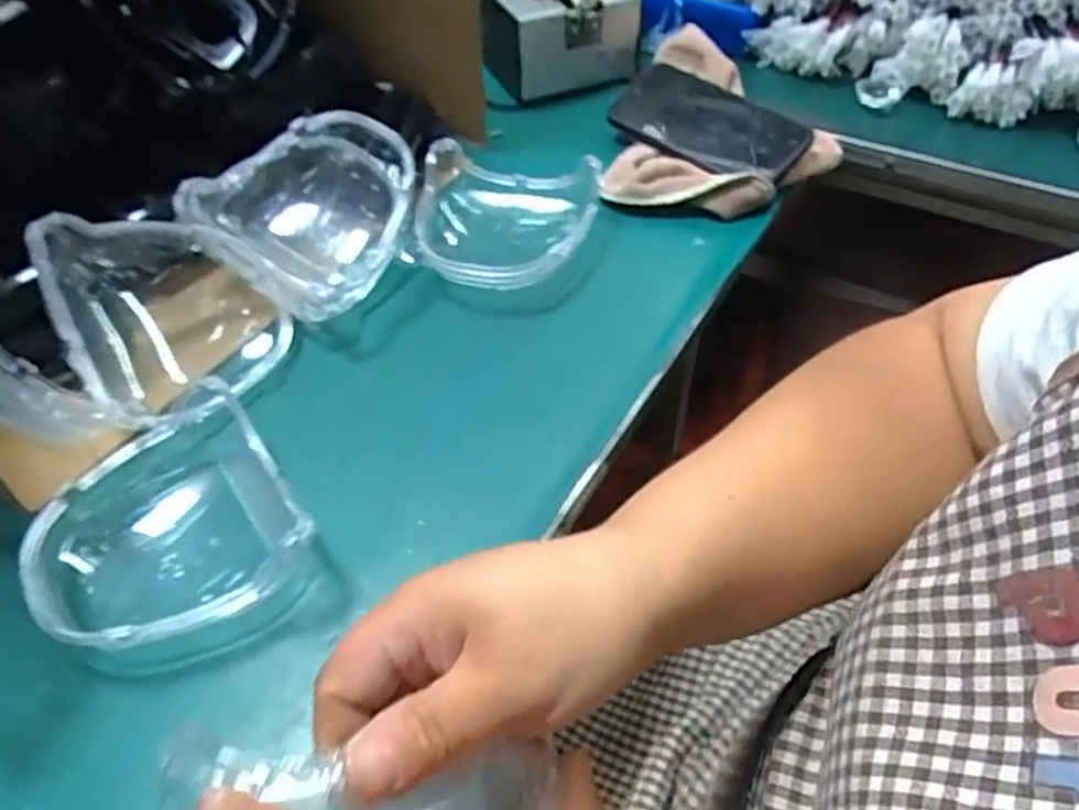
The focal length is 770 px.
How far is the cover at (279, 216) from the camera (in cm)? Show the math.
Opposite edges: (191, 178), (350, 309)
Actual size ~ 14.9 cm
Size in pixels = sqrt((350 - 191)**2 + (309 - 178)**2) = 206 px
Distance = focal length * actual size / size in pixels = 770 * 14.9 / 206 = 55.7 cm
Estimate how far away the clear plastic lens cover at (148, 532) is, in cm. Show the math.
Opposite edges: (41, 629), (269, 452)
Actual size ~ 15.7 cm
Size in pixels = sqrt((269 - 41)**2 + (629 - 452)**2) = 289 px
Distance = focal length * actual size / size in pixels = 770 * 15.7 / 289 = 41.8 cm
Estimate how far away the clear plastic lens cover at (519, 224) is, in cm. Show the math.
Opposite edges: (415, 214), (598, 214)
Actual size ~ 13.8 cm
Size in pixels = 598 - 415 = 183 px
Distance = focal length * actual size / size in pixels = 770 * 13.8 / 183 = 58.1 cm
